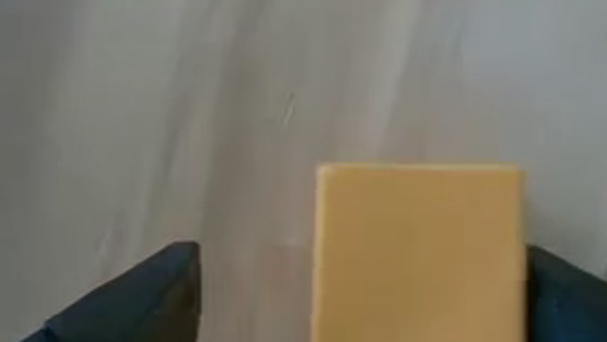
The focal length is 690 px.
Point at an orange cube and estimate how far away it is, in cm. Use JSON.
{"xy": [419, 277], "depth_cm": 9.5}
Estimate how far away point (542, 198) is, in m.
0.120
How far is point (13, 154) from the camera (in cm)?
12.6
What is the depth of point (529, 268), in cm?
9.7
